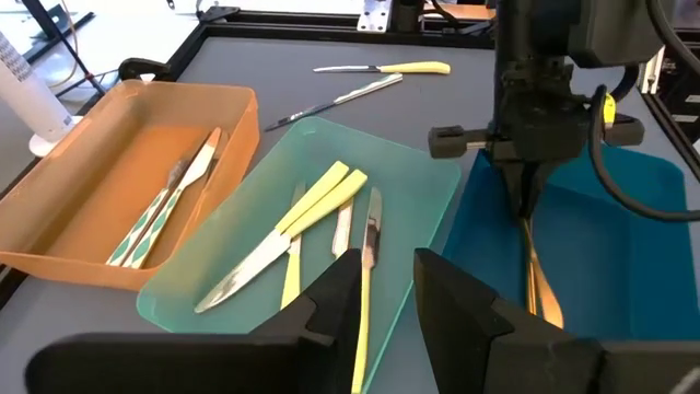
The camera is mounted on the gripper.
**How distant is the surface at (76, 134) from the teal tray seen at (431, 180)? Tell me briefly.**
Close to 15.9 in.

**How distant is the surface at (131, 30) from the surface at (281, 215)? Tell me briefly.**
Close to 108.9 in.

**How distant is the surface at (467, 20) from the surface at (506, 256)? Tell me briefly.**
Close to 18.8 in.

